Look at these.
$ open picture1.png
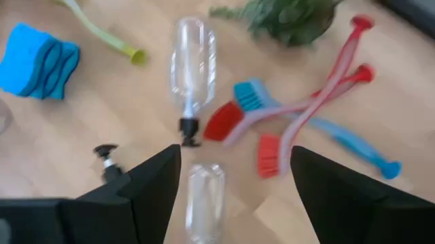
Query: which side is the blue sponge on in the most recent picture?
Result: Left
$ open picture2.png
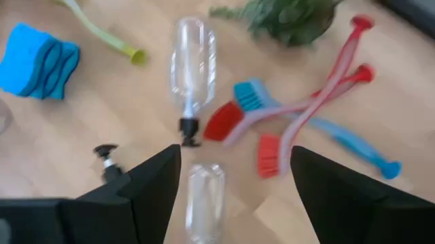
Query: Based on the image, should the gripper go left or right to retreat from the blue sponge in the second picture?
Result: Right
